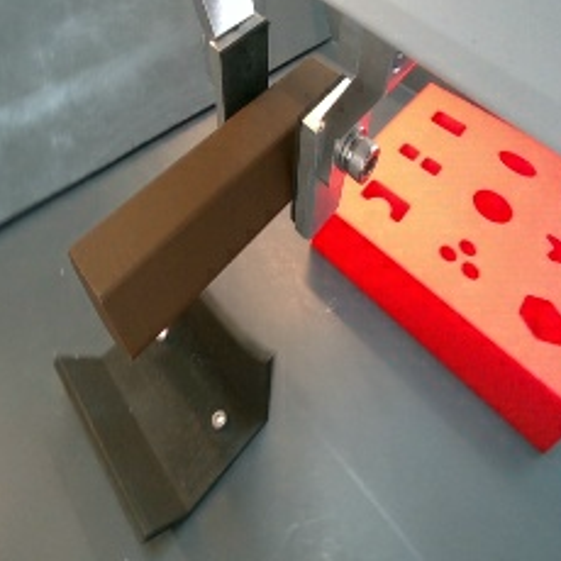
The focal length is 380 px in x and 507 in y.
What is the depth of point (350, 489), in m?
0.270
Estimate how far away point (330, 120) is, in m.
0.122
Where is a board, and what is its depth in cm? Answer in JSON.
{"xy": [469, 242], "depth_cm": 33.1}
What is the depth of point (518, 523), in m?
0.263
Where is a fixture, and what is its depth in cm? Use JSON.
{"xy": [171, 423], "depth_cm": 28.3}
